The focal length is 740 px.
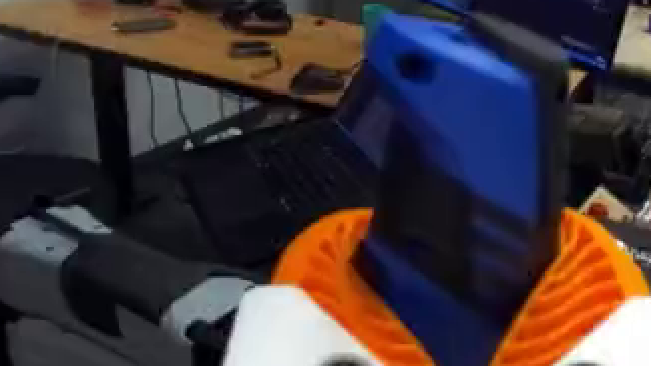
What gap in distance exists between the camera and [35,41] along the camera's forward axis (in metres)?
2.054

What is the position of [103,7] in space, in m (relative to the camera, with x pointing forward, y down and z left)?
(2.303, -0.524, 0.647)

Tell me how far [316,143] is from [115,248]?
0.690m

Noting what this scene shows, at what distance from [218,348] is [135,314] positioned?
0.067 metres

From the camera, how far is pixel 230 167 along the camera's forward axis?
109.7 cm

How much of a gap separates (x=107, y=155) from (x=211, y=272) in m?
2.297

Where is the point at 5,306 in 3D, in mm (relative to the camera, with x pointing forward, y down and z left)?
(524, 81, 207)

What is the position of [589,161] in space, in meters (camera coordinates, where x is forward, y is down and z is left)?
(2.721, -0.081, -1.017)

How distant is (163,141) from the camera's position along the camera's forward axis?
10.386 ft

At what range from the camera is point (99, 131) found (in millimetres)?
2636

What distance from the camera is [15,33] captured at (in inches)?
82.21

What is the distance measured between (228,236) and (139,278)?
473 millimetres

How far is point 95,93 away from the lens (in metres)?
2.584

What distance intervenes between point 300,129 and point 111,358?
0.760 m

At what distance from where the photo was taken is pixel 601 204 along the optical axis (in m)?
1.046

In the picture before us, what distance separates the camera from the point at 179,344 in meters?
0.435

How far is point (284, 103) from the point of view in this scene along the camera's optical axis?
5.453ft

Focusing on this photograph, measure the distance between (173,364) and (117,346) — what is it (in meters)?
0.053
